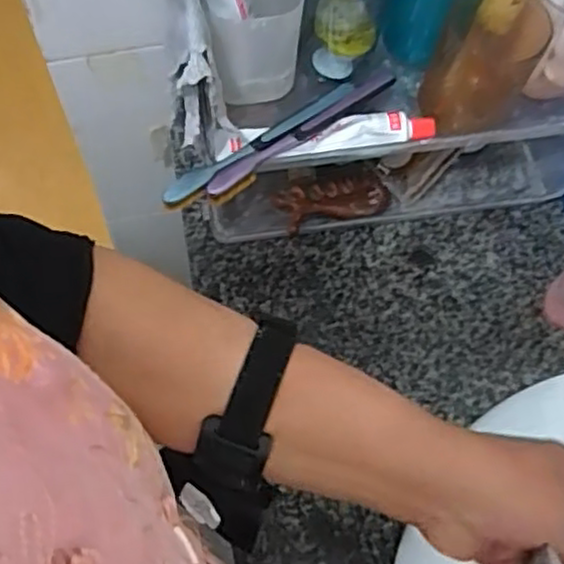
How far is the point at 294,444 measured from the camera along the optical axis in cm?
36.3

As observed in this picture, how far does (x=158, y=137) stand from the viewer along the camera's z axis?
70.1 centimetres

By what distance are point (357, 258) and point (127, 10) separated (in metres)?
0.29

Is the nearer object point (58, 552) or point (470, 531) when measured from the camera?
point (58, 552)

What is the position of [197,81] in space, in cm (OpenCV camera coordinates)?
(-5.2, -12.4, 42.3)

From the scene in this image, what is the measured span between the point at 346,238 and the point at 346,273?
3.4 centimetres

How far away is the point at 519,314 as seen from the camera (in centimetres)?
63.5

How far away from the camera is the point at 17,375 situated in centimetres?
23.8

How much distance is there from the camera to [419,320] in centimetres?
62.9

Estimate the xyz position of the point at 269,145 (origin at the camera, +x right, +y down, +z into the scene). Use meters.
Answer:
(-0.010, -0.101, 0.512)

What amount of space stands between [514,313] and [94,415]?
0.45 meters

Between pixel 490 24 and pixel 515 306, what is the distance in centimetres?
24.1

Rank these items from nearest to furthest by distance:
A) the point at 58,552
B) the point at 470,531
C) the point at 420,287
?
the point at 58,552
the point at 470,531
the point at 420,287

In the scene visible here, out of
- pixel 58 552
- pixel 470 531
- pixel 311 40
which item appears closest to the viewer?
pixel 58 552

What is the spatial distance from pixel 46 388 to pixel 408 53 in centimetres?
42.2

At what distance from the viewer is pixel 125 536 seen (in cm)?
25.9

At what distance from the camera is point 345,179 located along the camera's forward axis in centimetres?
65.1

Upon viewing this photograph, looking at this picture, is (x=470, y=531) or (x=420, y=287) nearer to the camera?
(x=470, y=531)

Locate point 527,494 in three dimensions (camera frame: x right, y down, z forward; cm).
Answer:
(11.4, 9.6, 36.0)

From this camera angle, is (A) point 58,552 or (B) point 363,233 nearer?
(A) point 58,552

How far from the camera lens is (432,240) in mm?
656

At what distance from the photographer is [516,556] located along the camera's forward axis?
0.40 metres

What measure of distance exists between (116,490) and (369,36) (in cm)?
39.1
